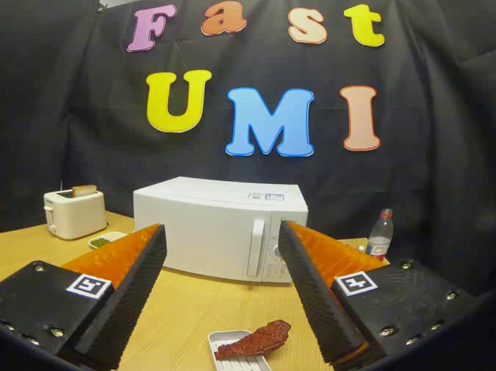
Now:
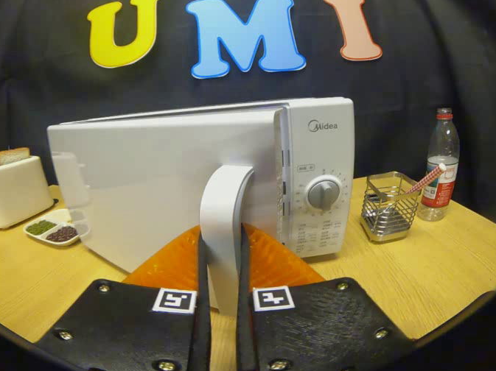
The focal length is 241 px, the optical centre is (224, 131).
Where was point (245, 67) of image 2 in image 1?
[266, 150]
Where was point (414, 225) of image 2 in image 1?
hidden
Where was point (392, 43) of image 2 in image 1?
[391, 133]
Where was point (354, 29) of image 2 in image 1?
[360, 123]
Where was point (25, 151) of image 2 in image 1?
[93, 187]
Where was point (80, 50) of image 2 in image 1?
[138, 108]
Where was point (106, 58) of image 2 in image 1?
[160, 123]
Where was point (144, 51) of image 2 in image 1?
[192, 124]
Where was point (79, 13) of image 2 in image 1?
[139, 73]
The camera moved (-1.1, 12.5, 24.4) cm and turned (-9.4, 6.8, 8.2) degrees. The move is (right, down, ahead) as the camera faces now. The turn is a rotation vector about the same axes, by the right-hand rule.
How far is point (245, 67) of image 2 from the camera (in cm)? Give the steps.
Same point in image 1: (266, 150)
Lens distortion: too large to triangulate
Depth ≈ 66.4 cm
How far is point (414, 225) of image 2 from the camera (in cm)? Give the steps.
Same point in image 1: hidden, so can't triangulate
Depth ≈ 27.3 cm
